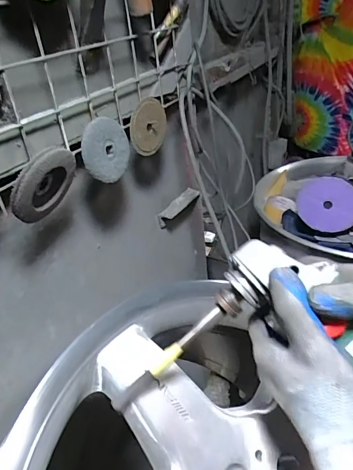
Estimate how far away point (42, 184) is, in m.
0.434
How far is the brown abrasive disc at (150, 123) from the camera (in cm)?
60.4
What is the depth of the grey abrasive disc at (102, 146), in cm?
51.8
